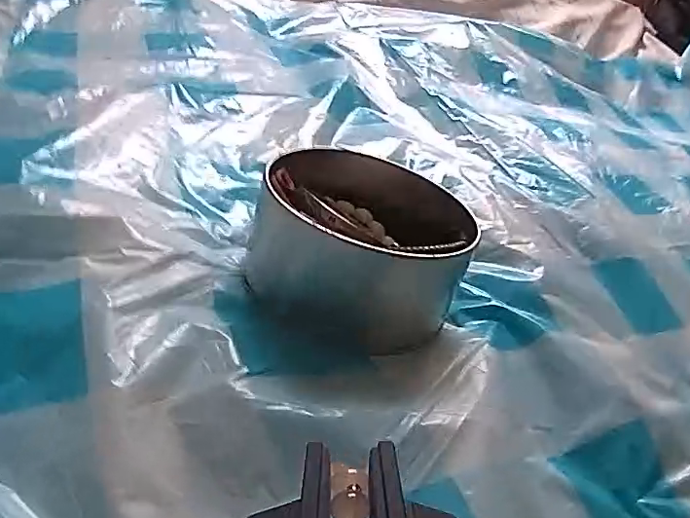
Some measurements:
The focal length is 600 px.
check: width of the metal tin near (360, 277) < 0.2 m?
Yes

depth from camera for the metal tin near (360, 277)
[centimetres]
23 cm

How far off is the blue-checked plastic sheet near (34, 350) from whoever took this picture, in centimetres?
19 cm

